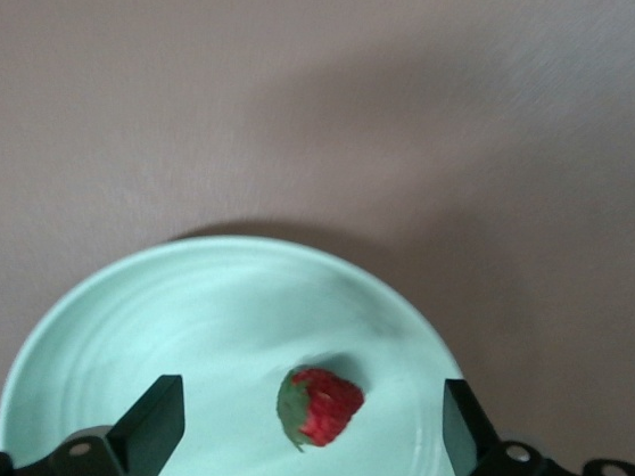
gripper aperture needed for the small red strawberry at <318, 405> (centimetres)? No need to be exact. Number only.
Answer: 3
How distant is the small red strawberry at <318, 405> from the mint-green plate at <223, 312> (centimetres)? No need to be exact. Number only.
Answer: 6
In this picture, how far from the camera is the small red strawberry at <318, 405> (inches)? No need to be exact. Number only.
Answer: 7
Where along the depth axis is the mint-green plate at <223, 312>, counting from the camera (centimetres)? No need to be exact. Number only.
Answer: 19
